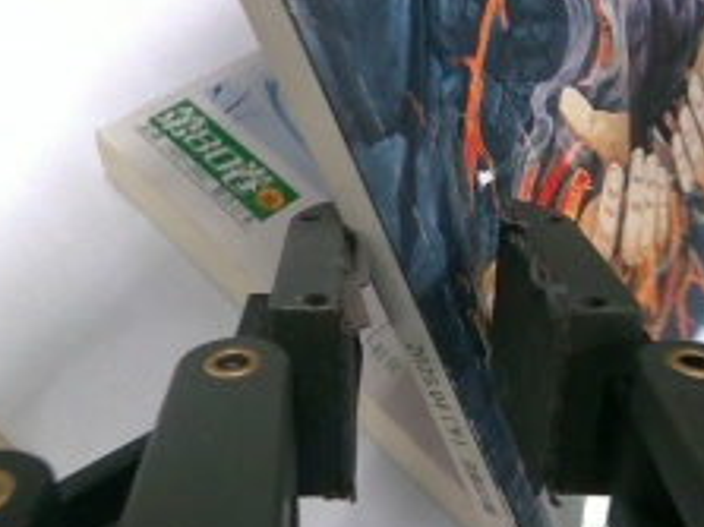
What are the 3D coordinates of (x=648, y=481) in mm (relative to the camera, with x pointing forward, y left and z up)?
(71, -32, -23)

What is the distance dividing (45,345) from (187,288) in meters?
0.037

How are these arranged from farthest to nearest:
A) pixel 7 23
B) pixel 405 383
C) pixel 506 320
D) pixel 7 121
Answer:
pixel 7 23
pixel 7 121
pixel 405 383
pixel 506 320

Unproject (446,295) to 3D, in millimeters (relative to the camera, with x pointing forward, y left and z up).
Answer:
(102, -14, -5)

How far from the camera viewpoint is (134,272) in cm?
18.5

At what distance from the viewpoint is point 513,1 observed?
10.9 centimetres

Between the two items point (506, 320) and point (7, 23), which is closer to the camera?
point (506, 320)

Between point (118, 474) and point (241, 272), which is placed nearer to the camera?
point (118, 474)

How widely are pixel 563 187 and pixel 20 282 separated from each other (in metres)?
0.136

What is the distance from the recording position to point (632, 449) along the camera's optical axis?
74 millimetres

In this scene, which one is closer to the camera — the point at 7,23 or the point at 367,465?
the point at 367,465

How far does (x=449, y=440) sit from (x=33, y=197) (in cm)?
14.0

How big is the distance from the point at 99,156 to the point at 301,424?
0.151 m

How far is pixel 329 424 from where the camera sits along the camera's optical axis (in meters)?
0.081

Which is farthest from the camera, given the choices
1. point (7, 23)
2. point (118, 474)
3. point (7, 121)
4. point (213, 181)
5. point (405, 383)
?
point (7, 23)

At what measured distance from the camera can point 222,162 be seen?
0.188m

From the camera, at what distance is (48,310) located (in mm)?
176

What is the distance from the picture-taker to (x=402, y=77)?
0.305 ft

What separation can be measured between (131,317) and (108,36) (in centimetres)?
11.0

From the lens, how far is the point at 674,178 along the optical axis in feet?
0.556

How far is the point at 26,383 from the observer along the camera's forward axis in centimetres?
16.5

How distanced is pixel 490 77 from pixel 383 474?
3.92 inches

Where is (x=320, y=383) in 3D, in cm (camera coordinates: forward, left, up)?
(7.9, 0.4, -1.4)
